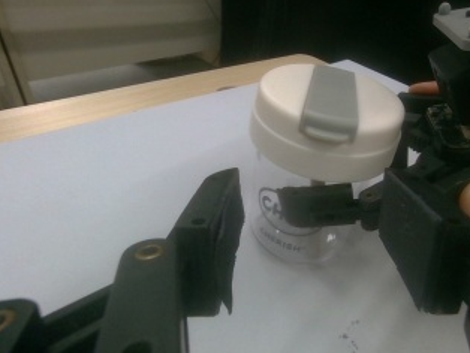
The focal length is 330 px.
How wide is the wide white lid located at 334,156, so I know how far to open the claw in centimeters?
7.3 cm
